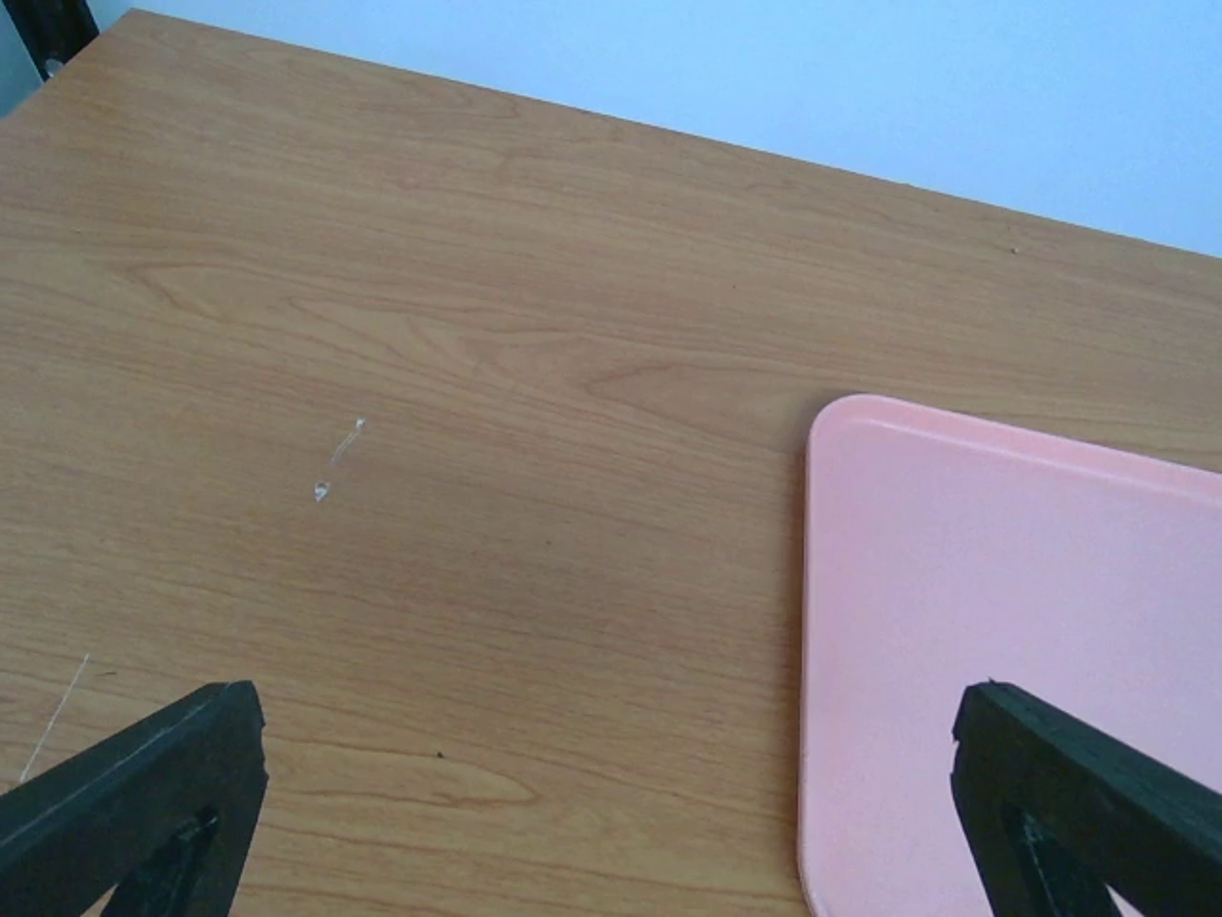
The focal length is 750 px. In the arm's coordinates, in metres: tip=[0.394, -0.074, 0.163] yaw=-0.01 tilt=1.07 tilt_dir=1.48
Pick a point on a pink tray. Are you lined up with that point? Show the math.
Pink tray: pixel (978, 549)
Where the gripper would land if lowered vertically: (528, 880)
Offset right in the picture ≈ 0.174 m
Offset up in the picture ≈ 0.123 m
Picture right, in the arm's axes = (cos(yaw), sin(yaw)) = (cos(-0.01), sin(-0.01)) = (1.000, -0.010)
Picture up, in the arm's axes = (-sin(yaw), cos(yaw)) = (0.010, 1.000)
Move = offset right × picture right + offset up × picture up = 0.174 × (1.000, -0.010) + 0.123 × (0.010, 1.000) = (0.175, 0.121) m
Goal = tip + move = (0.394, -0.074) + (0.175, 0.121) = (0.569, 0.047) m
Distance to move = √(0.175² + 0.121²) = 0.213 m
Lined up (within 0.02 m)? 0.213 ≥ 0.02, so no
